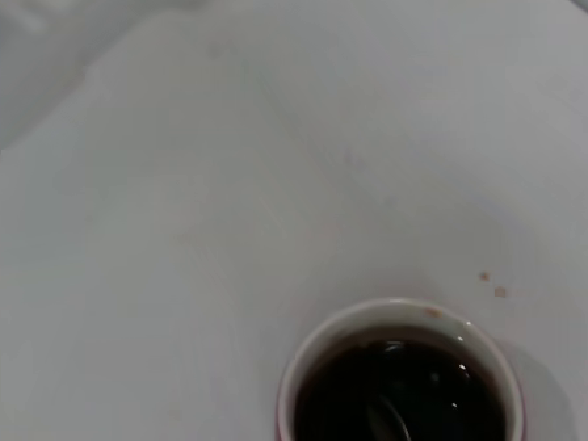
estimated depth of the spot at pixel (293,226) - 39 cm
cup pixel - (286,414)
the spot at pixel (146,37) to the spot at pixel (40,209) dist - 12 cm
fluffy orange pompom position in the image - no fluffy orange pompom visible
